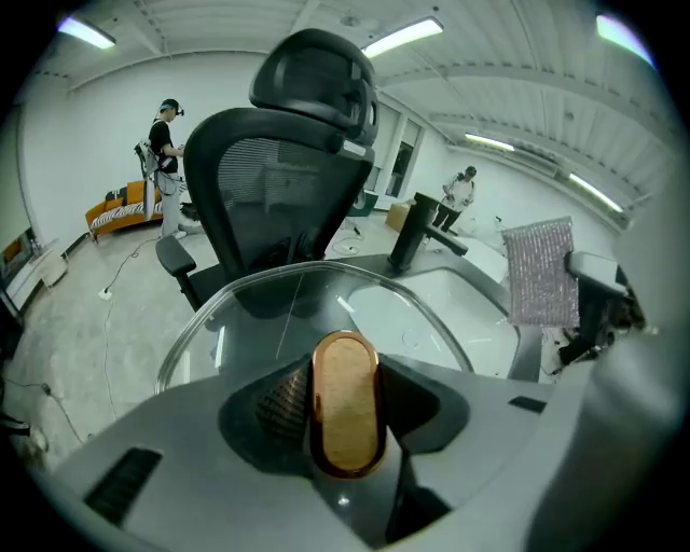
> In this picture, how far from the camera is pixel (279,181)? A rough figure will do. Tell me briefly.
Maybe 24 cm.
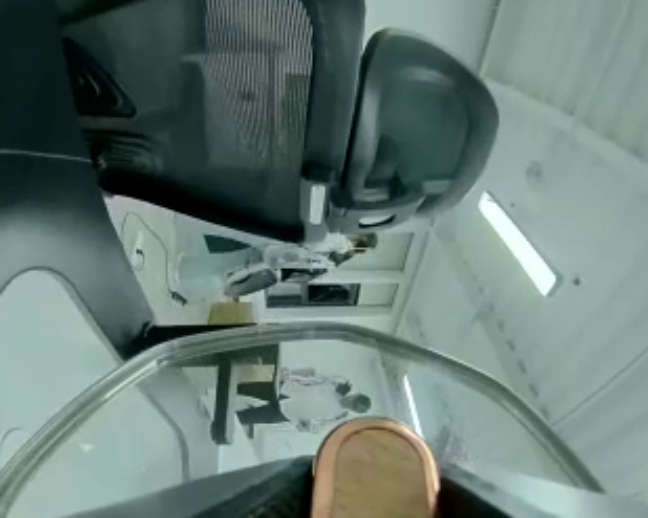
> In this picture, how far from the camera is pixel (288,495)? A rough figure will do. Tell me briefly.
Maybe 8 cm.
